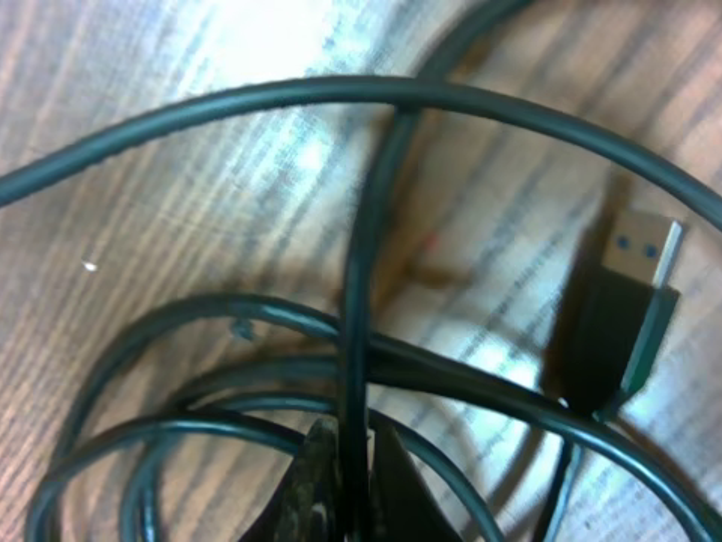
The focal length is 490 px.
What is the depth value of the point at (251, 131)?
9.8 cm
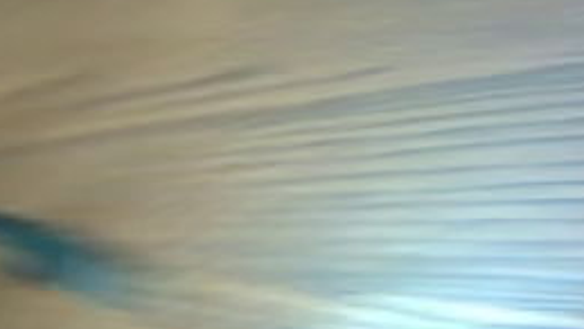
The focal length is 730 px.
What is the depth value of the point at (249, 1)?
43.5 cm
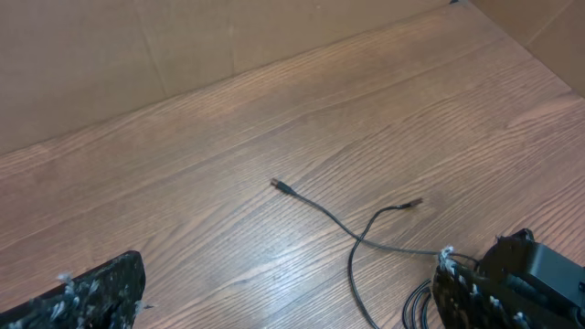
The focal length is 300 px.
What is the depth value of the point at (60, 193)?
49.5 cm
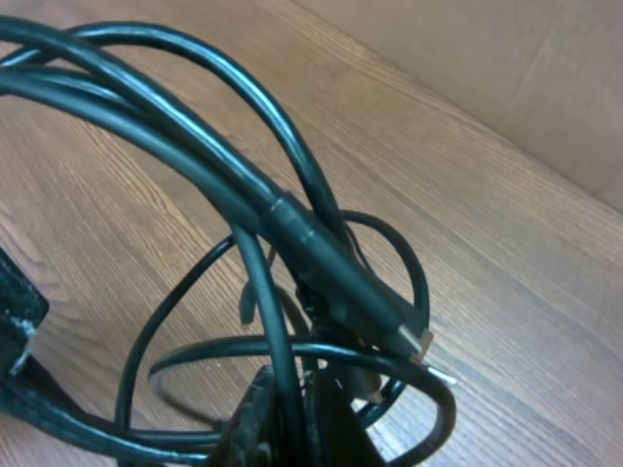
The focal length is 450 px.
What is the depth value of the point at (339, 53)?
68.5 cm
